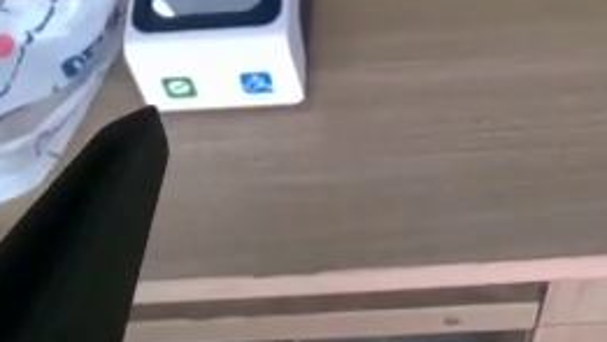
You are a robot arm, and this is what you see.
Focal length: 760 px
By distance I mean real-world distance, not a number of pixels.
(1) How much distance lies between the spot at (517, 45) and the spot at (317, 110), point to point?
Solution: 12.7 centimetres
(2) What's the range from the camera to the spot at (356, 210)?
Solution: 40.2 centimetres
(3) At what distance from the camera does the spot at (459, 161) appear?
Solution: 40.9 centimetres
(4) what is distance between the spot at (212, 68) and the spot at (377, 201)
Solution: 11.9 centimetres
